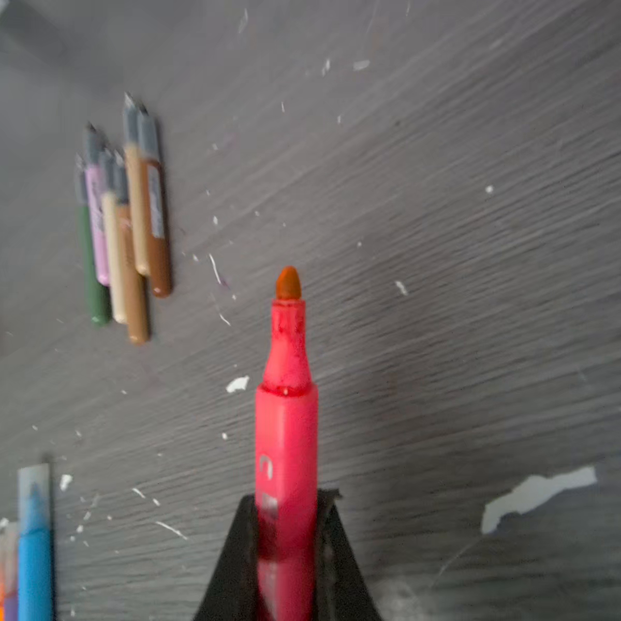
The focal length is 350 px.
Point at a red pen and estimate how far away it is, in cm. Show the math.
Position in the image: (287, 391)
Edge pixels: (255, 443), (316, 443)
Size in pixels = 316 − 255 = 61 px
True size ≈ 1.4 cm
Depth = focal length × true size ÷ size in pixels = 350 × 1.4 ÷ 61 = 8.0 cm
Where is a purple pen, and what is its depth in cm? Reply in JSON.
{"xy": [94, 143], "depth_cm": 24.1}
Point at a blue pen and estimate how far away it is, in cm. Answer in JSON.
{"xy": [35, 598], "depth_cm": 18.8}
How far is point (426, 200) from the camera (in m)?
0.130
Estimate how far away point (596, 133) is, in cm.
10.7
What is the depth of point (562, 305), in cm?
10.4
